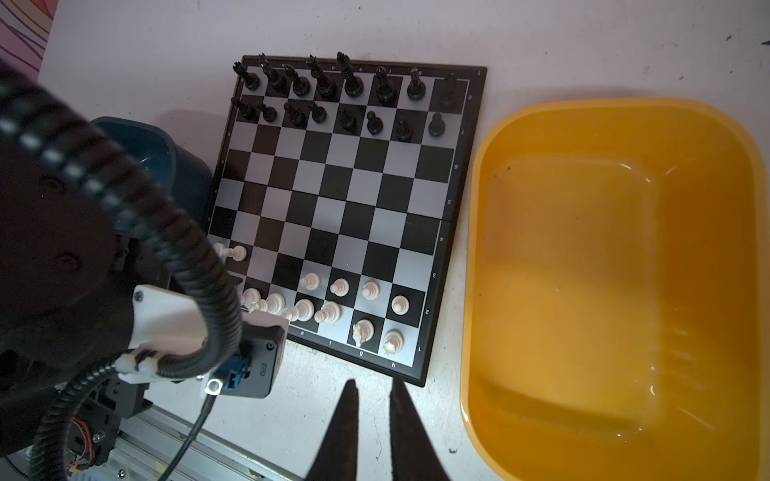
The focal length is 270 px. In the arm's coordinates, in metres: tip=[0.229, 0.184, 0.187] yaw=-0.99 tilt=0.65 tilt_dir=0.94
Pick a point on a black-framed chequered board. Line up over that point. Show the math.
Black-framed chequered board: pixel (335, 203)
Going straight down, the gripper lands at: (412, 322)
Error right in the image ≈ -0.076 m
Error up in the image ≈ 0.111 m
Image right, in the arm's axes = (cos(yaw), sin(yaw)) = (cos(-0.99), sin(-0.99)) = (0.549, -0.836)
Image up, in the arm's axes = (-sin(yaw), cos(yaw)) = (0.836, 0.549)
Move = error right × image right + error up × image up = -0.076 × (0.549, -0.836) + 0.111 × (0.836, 0.549) = (0.051, 0.124) m
New position = tip + move = (0.229, 0.184) + (0.051, 0.124) = (0.280, 0.308) m
Length of the move = √(0.051² + 0.124²) = 0.134 m
Lined up before moving (within 0.02 m)? 0.134 ≥ 0.02, so no
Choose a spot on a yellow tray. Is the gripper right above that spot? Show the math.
Yellow tray: pixel (616, 383)
Going straight down, the gripper lands at: (412, 322)
Error right in the image ≈ 0.161 m
Error up in the image ≈ -0.040 m
Image right, in the arm's axes = (cos(yaw), sin(yaw)) = (cos(-0.99), sin(-0.99)) = (0.549, -0.836)
Image up, in the arm's axes = (-sin(yaw), cos(yaw)) = (0.836, 0.549)
Move = error right × image right + error up × image up = 0.161 × (0.549, -0.836) + (-0.040) × (0.836, 0.549) = (0.055, -0.157) m
New position = tip + move = (0.229, 0.184) + (0.055, -0.157) = (0.284, 0.027) m
Length of the move = √(0.055² + (-0.157)²) = 0.166 m
Lined up (within 0.02 m)? 0.166 ≥ 0.02, so no
